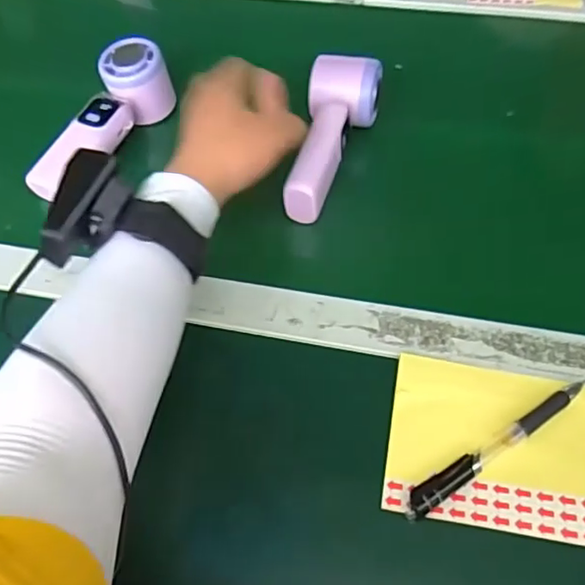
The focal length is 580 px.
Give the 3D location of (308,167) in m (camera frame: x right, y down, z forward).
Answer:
(0.012, -0.096, 0.446)

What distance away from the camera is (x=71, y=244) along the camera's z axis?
0.337 meters

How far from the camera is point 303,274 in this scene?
91.6 cm

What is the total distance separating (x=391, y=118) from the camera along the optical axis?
0.894 m

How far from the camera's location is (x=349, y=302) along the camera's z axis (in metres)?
0.416

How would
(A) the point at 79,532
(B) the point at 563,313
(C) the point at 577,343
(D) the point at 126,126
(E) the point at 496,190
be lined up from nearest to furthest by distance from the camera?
1. (A) the point at 79,532
2. (C) the point at 577,343
3. (D) the point at 126,126
4. (B) the point at 563,313
5. (E) the point at 496,190

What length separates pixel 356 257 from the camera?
2.949 feet

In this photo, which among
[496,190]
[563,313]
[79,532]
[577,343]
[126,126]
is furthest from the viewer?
[496,190]

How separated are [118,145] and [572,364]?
1.311 ft

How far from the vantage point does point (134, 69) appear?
51.4 cm

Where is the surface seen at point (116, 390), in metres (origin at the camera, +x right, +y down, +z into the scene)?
(-0.090, 0.050, 0.295)

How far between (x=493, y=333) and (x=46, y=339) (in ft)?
0.916

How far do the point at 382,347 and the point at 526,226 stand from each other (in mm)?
486

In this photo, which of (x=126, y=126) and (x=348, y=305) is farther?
(x=126, y=126)

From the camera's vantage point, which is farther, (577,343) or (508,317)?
(508,317)

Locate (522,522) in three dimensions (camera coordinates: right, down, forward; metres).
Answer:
(0.129, 0.129, 0.320)

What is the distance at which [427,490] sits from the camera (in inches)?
12.82

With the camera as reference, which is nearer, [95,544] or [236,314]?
[95,544]

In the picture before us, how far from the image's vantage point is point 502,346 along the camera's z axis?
0.387 metres

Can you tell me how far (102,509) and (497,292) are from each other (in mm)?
659

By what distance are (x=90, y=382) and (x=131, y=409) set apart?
0.033 m

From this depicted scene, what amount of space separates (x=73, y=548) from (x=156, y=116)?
0.408m

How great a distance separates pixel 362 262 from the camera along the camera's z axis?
2.939 ft
